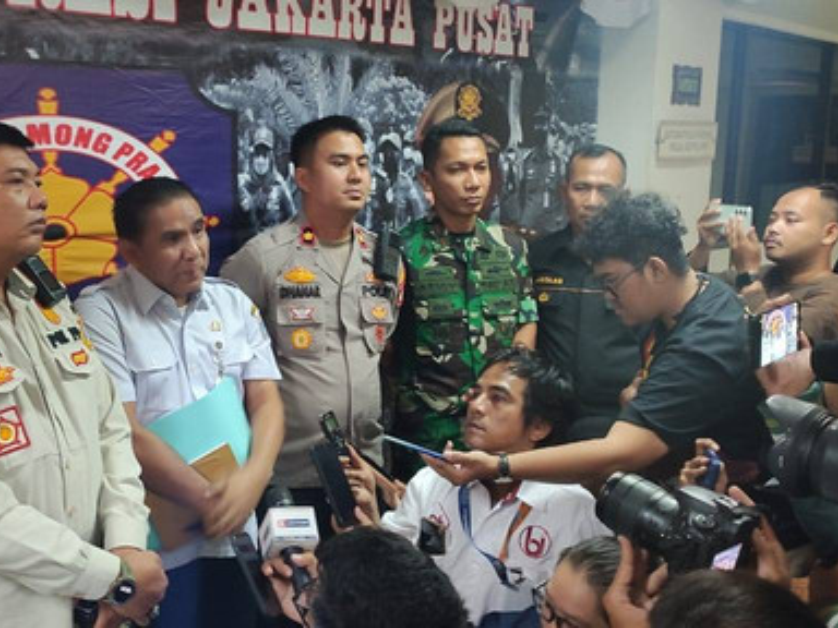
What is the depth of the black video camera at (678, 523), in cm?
151.3
